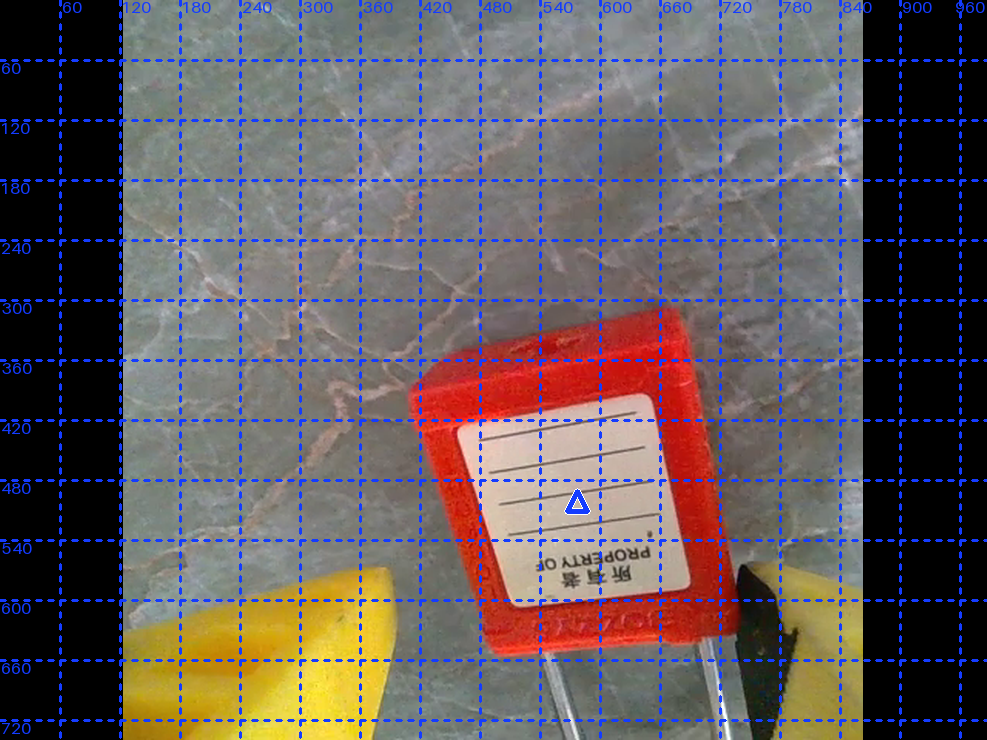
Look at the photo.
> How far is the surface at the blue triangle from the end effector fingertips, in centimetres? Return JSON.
{"value_cm": 2.1}
